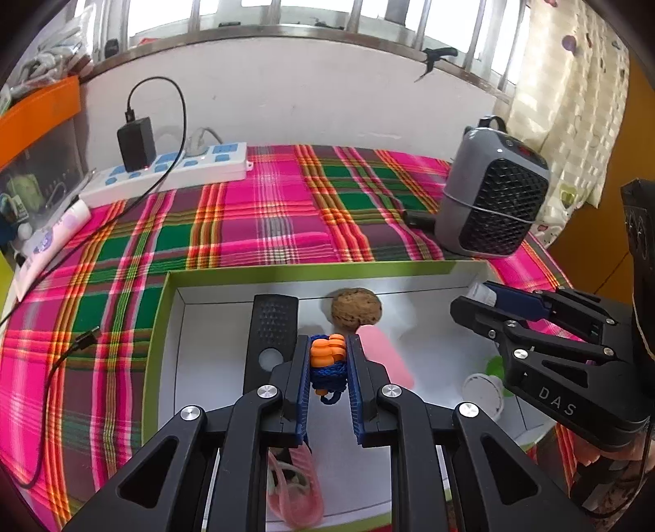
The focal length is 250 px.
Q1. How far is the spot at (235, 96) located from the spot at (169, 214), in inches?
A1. 10.5 inches.

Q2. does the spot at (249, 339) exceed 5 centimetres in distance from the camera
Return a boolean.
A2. True

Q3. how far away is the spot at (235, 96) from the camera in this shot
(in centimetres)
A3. 32.7 centimetres.

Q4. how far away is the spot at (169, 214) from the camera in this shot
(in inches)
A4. 8.7 inches.

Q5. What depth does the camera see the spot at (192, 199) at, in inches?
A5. 9.6 inches.

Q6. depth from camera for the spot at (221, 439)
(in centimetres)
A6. 6.2 centimetres.

